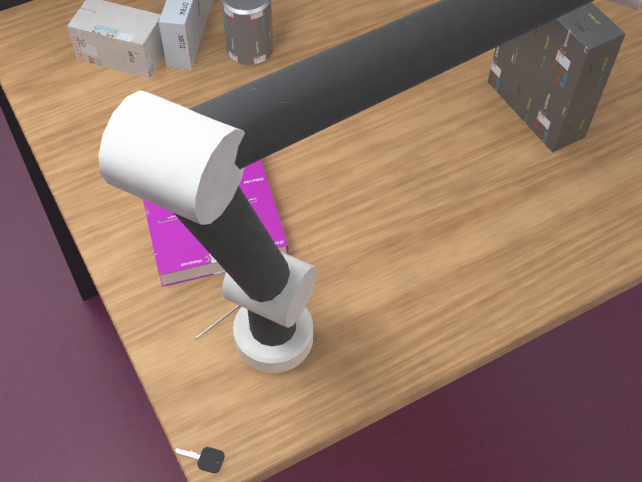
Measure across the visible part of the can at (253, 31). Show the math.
True size: about 7.1 cm
Edge pixels: (225, 33), (272, 31)
Apparent size = sqrt((272 - 225)^2 + (33 - 31)^2) = 47 px
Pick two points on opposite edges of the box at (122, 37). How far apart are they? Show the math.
True size: about 14.1 cm
Edge pixels: (68, 24), (163, 48)
Apparent size = sqrt((163 - 68)^2 + (48 - 24)^2) = 98 px
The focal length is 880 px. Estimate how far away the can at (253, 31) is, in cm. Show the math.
Distance from the camera = focal length * true size / apparent size = 880 * 7.1 / 47 = 132.9 cm
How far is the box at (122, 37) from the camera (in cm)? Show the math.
Distance from the camera = focal length * true size / apparent size = 880 * 14.1 / 98 = 126.6 cm
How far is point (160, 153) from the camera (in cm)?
61.1
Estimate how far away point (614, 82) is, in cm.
135.8
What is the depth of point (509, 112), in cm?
132.2
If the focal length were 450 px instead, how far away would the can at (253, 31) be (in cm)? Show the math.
Distance from the camera = focal length * true size / apparent size = 450 * 7.1 / 47 = 68.0 cm
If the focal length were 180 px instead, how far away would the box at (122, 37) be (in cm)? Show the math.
Distance from the camera = focal length * true size / apparent size = 180 * 14.1 / 98 = 25.9 cm
